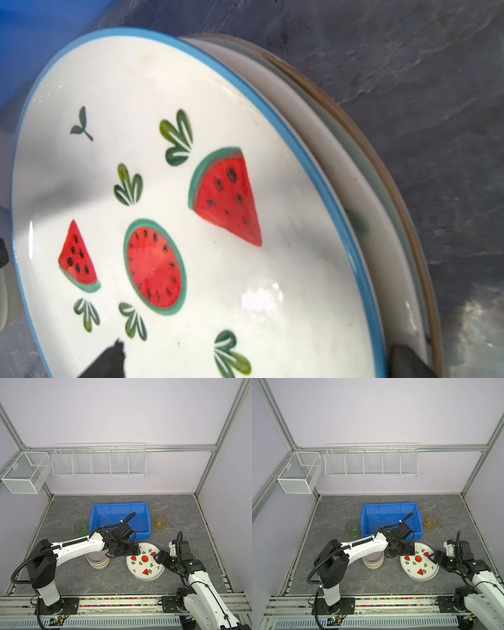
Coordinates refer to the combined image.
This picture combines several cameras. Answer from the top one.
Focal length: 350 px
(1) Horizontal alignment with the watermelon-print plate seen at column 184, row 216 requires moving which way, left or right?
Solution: left
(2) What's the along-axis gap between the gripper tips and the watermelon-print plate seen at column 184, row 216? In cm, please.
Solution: 6.6 cm
